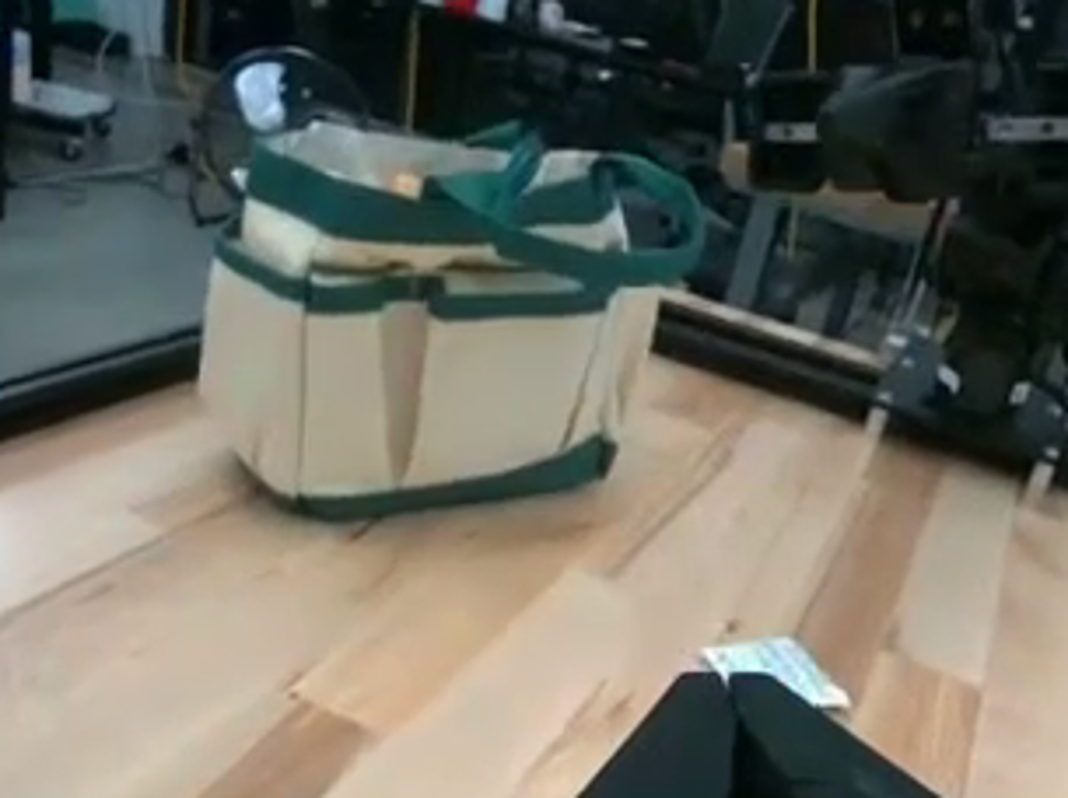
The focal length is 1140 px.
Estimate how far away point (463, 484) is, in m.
0.512
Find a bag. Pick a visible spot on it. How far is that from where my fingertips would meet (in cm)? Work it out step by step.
Where the fingertips would meet: pixel (732, 734), depth ≈ 11.0 cm
Bag: pixel (428, 281), depth ≈ 43.8 cm
Forward = object depth - fingertip depth = 43.8 - 11.0 = 32.8 cm
Right of the fingertips ≈ -8.7 cm
Down from the fingertips ≈ -11.7 cm
Distance = √(forward² + right² + down²) = √(32.8² + (-8.7)² + (-11.7)²) = 35.9 cm
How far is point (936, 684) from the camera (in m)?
0.474
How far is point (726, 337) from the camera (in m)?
0.876
